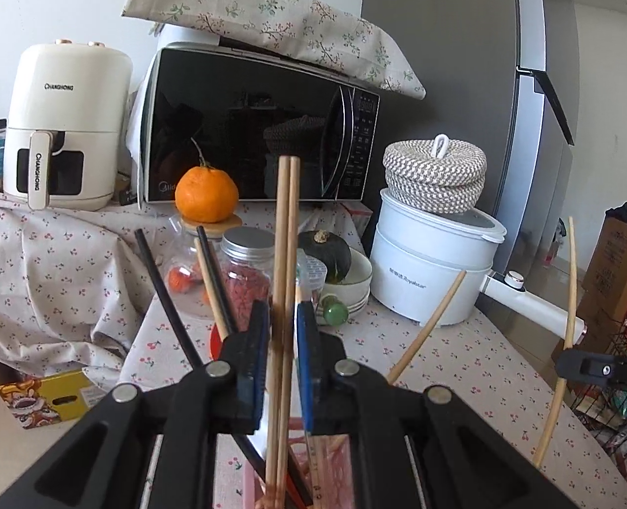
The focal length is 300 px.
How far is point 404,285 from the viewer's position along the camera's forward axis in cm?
45.0

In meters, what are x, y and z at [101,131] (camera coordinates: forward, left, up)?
(0.373, 0.342, 0.198)

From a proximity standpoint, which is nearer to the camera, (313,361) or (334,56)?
(313,361)

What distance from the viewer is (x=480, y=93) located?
0.537m

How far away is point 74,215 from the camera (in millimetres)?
369

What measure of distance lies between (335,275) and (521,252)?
514 millimetres

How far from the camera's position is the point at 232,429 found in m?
0.067

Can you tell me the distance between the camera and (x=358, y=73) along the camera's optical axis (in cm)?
49.5

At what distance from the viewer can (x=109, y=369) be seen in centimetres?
42.3

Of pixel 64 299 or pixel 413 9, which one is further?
pixel 413 9

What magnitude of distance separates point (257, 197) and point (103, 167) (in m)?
0.283

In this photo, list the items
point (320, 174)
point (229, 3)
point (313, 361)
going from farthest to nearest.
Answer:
point (320, 174), point (229, 3), point (313, 361)

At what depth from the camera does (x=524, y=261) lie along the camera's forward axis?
0.691m

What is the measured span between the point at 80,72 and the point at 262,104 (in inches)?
12.33

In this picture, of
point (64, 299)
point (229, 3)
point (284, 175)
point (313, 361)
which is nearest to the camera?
point (313, 361)

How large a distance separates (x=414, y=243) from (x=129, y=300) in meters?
0.465

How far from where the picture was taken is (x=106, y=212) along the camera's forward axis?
407mm

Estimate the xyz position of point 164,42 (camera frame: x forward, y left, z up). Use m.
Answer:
(0.333, 0.218, 0.319)

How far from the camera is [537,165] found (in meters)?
0.484

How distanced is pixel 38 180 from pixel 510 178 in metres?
0.841

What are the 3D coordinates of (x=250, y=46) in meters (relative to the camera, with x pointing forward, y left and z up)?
(0.388, 0.093, 0.327)

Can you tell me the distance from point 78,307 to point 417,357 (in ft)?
1.800

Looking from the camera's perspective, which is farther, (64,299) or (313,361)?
(64,299)
